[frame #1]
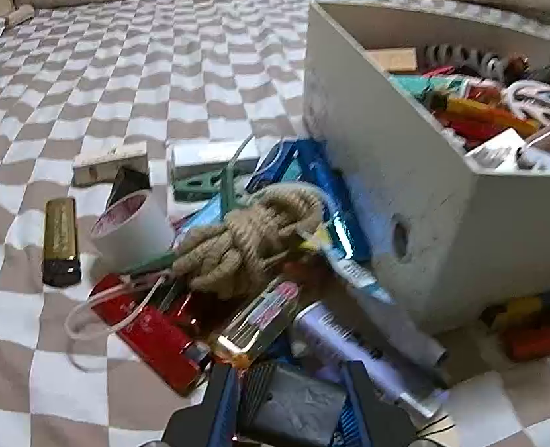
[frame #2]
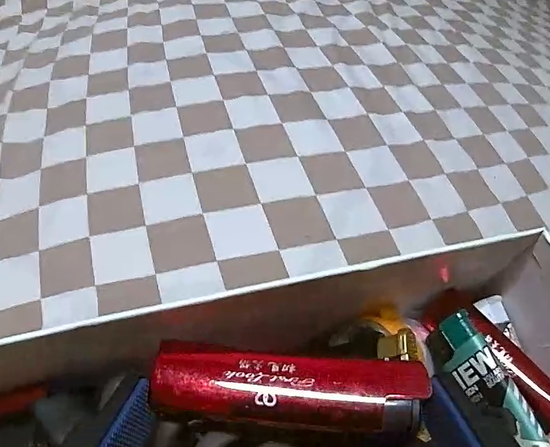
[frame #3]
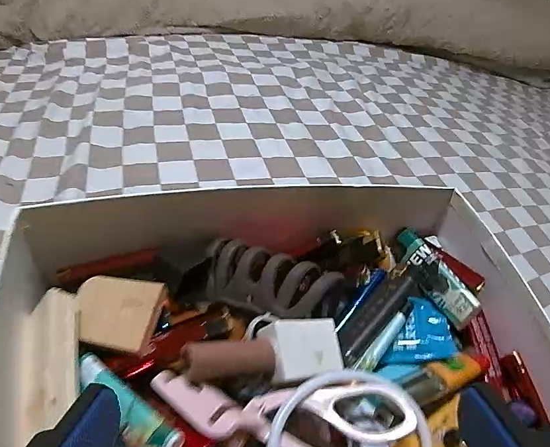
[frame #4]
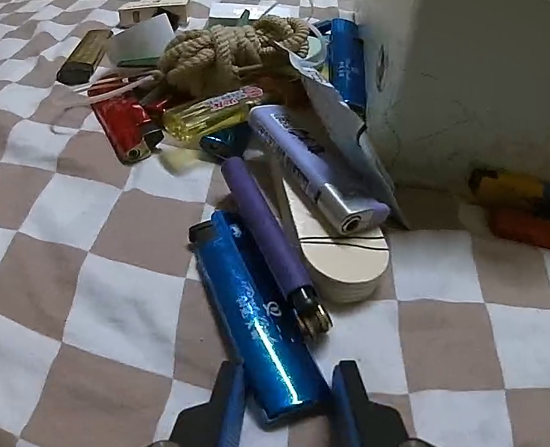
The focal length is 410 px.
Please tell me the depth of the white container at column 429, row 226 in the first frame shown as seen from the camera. 17.4cm
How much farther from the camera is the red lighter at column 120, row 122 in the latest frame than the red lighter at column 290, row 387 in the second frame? 9.0cm
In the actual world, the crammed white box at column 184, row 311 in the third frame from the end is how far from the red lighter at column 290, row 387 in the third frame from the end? 3.8cm
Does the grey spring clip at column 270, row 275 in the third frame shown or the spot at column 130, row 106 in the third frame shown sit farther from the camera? the spot at column 130, row 106 in the third frame shown
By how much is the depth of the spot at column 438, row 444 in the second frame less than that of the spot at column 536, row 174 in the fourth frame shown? 8.8cm
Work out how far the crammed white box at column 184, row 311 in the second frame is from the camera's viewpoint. 11.7cm
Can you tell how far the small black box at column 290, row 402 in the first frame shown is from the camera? 9.4cm
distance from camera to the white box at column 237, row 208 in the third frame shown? 25.1cm
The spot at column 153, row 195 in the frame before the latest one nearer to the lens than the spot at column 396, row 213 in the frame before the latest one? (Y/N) Y
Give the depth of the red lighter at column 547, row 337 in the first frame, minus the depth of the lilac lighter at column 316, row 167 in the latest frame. 3.8cm
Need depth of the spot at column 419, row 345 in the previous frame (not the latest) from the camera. 22.8cm
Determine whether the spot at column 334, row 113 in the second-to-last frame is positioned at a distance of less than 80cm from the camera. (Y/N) Y
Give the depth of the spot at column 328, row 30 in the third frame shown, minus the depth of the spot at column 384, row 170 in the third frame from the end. 51.0cm
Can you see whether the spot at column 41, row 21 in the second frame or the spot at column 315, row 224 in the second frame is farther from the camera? the spot at column 41, row 21 in the second frame
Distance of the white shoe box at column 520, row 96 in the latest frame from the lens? 14.8cm
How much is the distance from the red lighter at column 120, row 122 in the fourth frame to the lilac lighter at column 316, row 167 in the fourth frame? 10.6cm
